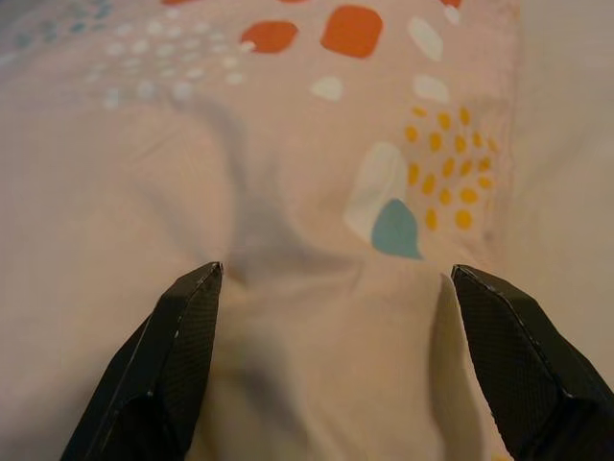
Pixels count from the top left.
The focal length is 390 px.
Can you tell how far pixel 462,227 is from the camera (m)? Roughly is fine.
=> 0.14
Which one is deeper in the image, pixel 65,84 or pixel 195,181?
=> pixel 65,84
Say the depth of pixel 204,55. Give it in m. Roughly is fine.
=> 0.15
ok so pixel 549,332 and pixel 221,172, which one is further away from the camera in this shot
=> pixel 221,172
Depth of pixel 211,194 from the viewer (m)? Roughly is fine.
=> 0.12
